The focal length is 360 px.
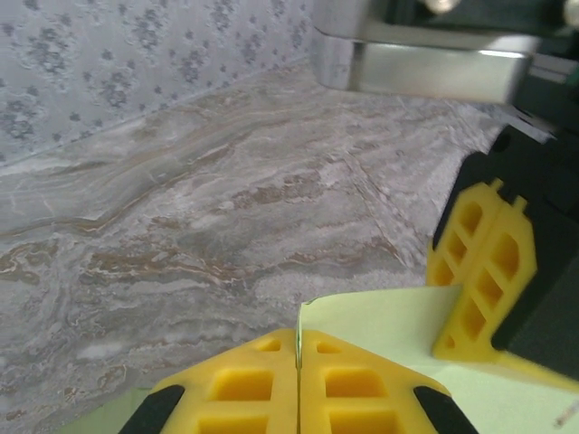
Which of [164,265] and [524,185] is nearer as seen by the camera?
[524,185]

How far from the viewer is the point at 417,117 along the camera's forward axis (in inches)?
23.10

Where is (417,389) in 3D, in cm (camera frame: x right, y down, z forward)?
(2.2, 3.0, 6.1)

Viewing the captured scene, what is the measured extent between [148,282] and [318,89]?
42.0 centimetres

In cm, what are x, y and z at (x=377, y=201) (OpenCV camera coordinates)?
(10.5, -2.1, 44.5)

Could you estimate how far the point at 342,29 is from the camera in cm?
6.4

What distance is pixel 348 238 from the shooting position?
0.400m

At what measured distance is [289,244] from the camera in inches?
15.06

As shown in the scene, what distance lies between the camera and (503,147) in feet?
0.334

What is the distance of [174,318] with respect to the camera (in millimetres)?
313

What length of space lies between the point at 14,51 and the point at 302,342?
0.440 m

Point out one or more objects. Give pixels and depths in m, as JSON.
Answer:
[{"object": "thin card", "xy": [384, 316], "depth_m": 0.112}]

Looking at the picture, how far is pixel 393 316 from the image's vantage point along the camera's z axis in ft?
0.369

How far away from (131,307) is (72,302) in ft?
0.165

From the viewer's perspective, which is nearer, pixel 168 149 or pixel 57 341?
pixel 57 341

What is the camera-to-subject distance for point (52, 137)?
16.96 inches

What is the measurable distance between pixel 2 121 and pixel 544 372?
503mm

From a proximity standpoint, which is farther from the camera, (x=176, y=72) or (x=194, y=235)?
(x=176, y=72)
